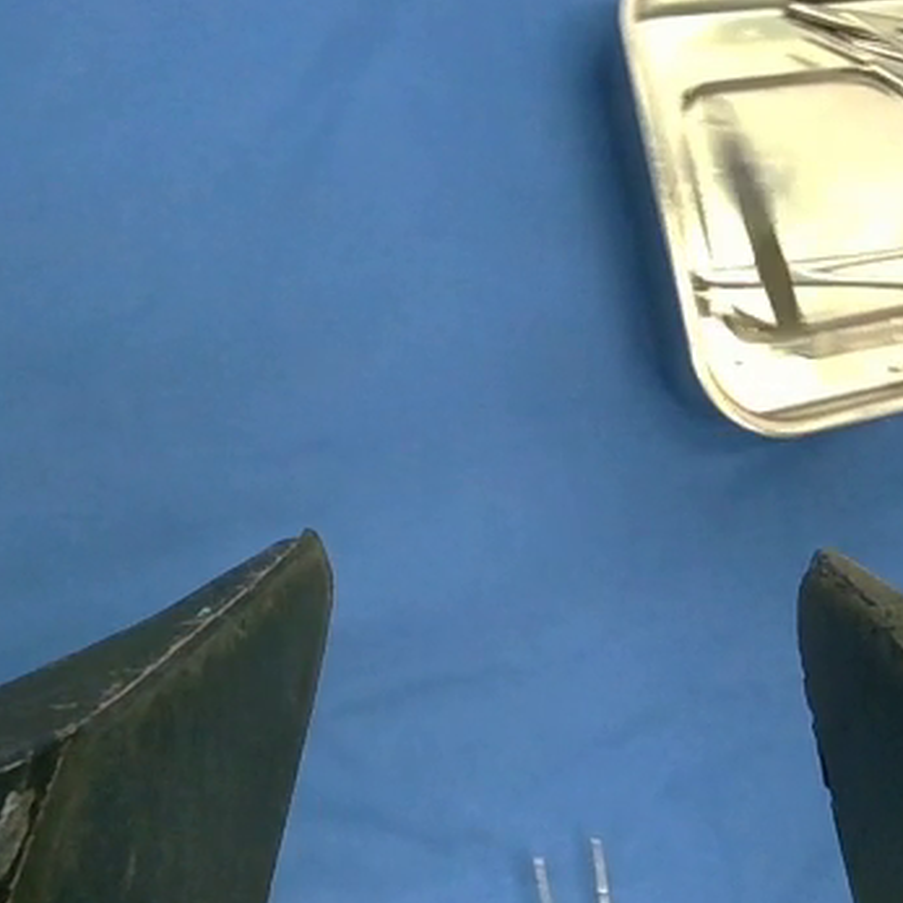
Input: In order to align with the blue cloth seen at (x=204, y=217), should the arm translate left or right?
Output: Left
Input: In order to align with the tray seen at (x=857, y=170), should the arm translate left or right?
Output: Right
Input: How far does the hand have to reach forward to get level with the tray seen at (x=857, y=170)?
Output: 9.3 inches
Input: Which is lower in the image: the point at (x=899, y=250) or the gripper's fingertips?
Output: The gripper's fingertips
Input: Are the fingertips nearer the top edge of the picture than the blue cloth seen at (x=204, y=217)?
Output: No
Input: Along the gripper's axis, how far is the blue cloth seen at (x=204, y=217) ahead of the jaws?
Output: 6.6 inches
